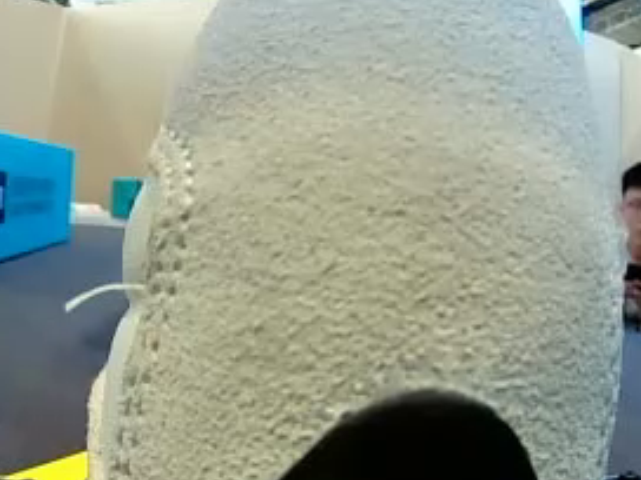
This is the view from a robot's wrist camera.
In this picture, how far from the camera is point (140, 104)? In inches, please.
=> 96.3 in
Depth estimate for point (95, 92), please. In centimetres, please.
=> 245.4 cm
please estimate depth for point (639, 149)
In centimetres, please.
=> 231.6 cm
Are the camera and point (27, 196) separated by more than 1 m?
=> nope
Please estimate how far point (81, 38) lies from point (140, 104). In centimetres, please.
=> 58.2 cm
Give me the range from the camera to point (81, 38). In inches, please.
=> 95.3 in
